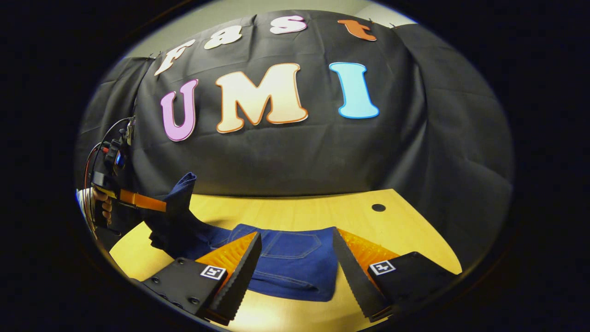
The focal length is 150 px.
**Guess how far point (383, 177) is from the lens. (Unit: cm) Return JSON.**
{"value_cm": 58.2}

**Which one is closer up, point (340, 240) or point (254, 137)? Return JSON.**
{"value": "point (340, 240)"}

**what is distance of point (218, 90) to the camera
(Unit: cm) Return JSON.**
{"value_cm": 47.2}

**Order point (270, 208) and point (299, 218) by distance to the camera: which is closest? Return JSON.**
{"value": "point (299, 218)"}

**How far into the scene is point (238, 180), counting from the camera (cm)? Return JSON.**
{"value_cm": 62.6}

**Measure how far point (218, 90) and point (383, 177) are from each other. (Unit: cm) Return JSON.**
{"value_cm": 84.2}

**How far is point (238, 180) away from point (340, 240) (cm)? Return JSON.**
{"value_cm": 59.1}

